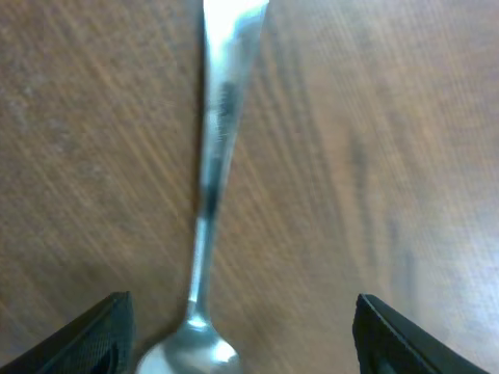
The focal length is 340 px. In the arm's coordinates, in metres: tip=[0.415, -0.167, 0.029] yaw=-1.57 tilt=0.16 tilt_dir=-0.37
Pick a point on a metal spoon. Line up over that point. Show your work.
Metal spoon: at (207, 197)
Where the gripper would land: (234, 249)
Error right in the image ≈ -0.010 m
Error up in the image ≈ 0.021 m
Image right, in the arm's axes = (cos(yaw), sin(yaw)) = (cos(-1.57), sin(-1.57)) = (0.001, -1.000)
Image up, in the arm's axes = (-sin(yaw), cos(yaw)) = (1.000, 0.001)
Move = error right * image right + error up * image up = -0.010 * (0.001, -1.000) + 0.021 * (1.000, 0.001) = (0.021, 0.010) m
New position = tip + move = (0.415, -0.167) + (0.021, 0.010) = (0.436, -0.157) m
Length of the move = sqrt(0.021^2 + 0.010^2) = 0.023 m
Lined up before the move (within 0.02 m)? 0.023 >= 0.02, so no
